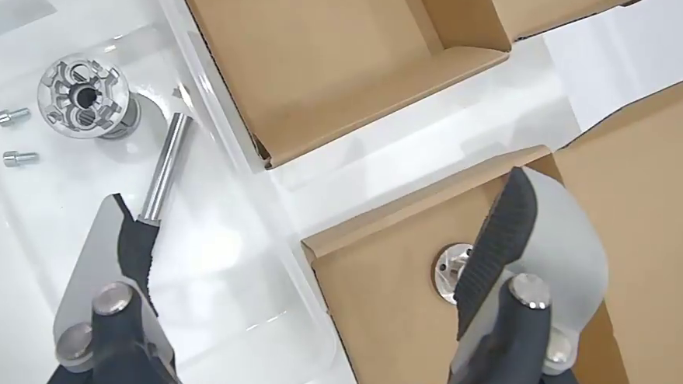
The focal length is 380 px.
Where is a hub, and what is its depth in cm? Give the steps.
Pixel: (79, 106)
Edge pixels: (88, 57), (88, 139)
Size in pixels = 139 − 57 = 82 px
Real size ≈ 5.7 cm
Distance = focal length × real size ÷ size in pixels = 380 × 5.7 ÷ 82 = 26.4 cm
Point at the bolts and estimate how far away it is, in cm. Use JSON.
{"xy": [12, 117], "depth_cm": 29.8}
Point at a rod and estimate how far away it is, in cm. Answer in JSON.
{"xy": [168, 167], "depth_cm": 31.2}
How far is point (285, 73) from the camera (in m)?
0.333
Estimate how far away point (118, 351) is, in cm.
7.0
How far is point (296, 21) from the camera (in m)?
0.338
